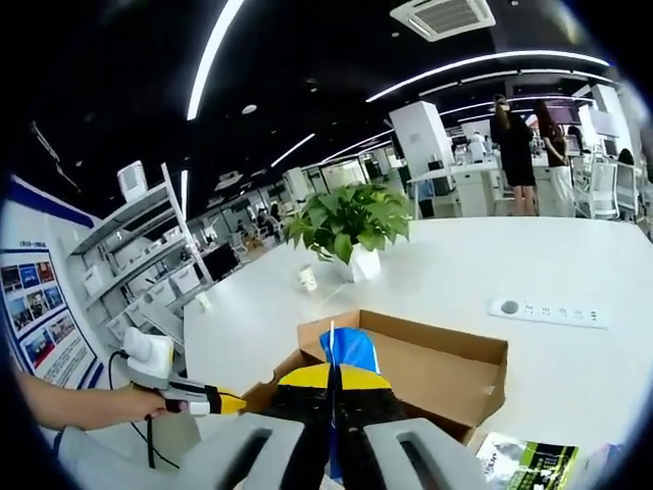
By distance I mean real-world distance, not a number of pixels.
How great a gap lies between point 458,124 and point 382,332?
694.1 centimetres

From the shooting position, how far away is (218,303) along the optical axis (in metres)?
1.013

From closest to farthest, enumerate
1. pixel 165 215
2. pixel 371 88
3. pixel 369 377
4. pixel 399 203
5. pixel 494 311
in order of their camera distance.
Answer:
pixel 369 377 < pixel 494 311 < pixel 399 203 < pixel 165 215 < pixel 371 88

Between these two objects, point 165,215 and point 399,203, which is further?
point 165,215

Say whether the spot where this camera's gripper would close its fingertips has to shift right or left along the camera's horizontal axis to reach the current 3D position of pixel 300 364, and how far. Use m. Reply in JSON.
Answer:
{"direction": "left", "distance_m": 0.071}

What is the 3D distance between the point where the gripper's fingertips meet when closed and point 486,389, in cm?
20.5

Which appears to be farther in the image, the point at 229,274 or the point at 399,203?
the point at 229,274

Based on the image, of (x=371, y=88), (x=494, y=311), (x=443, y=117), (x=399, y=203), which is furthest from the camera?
(x=443, y=117)

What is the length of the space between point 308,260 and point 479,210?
2748mm

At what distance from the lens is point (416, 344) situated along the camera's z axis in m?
0.344

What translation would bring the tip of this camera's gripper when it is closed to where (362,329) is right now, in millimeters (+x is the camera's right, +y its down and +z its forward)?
(47, 83, 309)

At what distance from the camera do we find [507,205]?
94.49 inches

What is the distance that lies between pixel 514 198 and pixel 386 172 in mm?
4227

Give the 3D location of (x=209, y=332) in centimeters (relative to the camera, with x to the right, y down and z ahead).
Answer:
(-50.3, 27.8, 73.1)

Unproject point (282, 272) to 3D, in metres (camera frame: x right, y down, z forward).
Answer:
(-0.274, 0.047, 1.097)

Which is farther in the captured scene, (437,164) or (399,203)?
(437,164)

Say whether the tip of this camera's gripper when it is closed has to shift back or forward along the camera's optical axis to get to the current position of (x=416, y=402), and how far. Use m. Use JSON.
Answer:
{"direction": "forward", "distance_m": 0.058}

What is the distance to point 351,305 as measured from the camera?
1.907 feet

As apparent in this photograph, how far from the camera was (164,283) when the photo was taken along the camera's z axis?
1.679 meters

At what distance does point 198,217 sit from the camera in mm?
5139

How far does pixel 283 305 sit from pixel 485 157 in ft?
17.924

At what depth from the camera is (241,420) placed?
5.5cm

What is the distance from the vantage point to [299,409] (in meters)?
0.067

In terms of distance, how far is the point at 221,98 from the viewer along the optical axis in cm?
190.7

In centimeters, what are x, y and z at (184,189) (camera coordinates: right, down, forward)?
(-328.2, -160.7, 365.8)

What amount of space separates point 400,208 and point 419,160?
5.259 m

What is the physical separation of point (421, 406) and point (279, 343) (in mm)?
434
